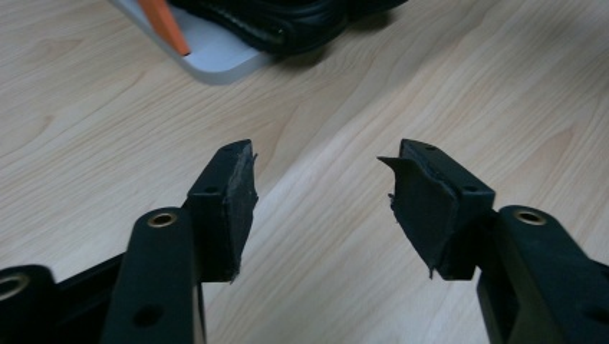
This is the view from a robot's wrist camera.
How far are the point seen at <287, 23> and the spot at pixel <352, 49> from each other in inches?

2.7 in.

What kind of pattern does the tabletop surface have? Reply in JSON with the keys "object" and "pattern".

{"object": "tabletop", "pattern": "wood grain"}

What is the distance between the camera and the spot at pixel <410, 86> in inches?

9.0 in.

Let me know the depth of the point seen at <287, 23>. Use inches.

7.8 in.

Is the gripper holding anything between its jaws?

No, nothing is between them.

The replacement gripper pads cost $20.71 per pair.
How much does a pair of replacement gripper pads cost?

$20.71 per pair

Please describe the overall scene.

Two black gripper jaws with worn, ragged pads reach in over a light wooden surface. At the top, part of a pale grey item with a rounded corner is visible, with something orange and a shiny black object on it. The space between the jaws is empty.

